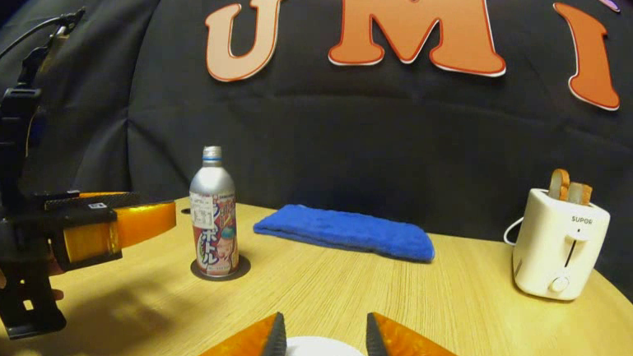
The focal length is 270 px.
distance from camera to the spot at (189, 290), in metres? 0.308
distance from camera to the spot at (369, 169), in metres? 0.592
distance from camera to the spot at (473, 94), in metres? 0.444
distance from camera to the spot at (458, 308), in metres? 0.277
